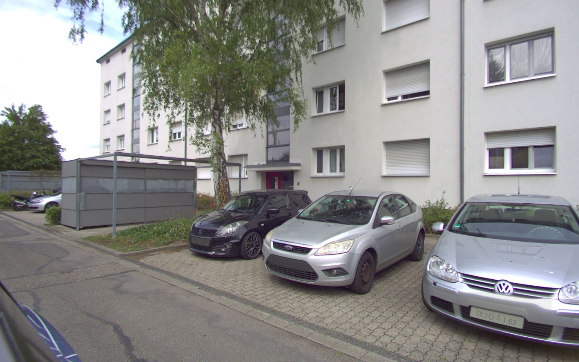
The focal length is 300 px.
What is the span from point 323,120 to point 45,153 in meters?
23.9

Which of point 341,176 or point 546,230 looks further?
point 341,176

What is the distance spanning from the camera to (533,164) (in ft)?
29.8

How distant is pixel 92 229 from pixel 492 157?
13.5 meters

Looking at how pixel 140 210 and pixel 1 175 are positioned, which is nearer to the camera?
pixel 140 210

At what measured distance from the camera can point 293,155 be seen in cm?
1463

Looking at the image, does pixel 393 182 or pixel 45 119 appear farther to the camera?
pixel 45 119

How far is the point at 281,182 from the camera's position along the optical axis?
15603 millimetres

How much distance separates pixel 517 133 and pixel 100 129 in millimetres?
34184

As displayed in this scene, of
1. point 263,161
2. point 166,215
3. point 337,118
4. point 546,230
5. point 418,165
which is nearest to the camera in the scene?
point 546,230

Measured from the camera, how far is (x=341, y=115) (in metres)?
13.0

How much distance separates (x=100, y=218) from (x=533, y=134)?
14.2 meters

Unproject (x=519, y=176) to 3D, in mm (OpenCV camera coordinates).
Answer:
(7056, -102, 9054)

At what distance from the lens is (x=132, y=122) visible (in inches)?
1038

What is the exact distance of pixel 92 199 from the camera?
10194 millimetres

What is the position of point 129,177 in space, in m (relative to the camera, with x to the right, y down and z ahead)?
(-5.74, -0.10, 11.11)

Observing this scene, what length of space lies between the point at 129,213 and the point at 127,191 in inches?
31.7

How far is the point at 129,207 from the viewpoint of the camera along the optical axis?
11087mm

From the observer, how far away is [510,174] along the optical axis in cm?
916

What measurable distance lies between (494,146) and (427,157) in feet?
6.65

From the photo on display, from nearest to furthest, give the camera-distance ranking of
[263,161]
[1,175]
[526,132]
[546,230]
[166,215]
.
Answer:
1. [546,230]
2. [526,132]
3. [166,215]
4. [263,161]
5. [1,175]

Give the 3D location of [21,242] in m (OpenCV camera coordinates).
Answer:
(-7.18, 1.65, 8.19)

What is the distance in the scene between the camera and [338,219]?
502cm
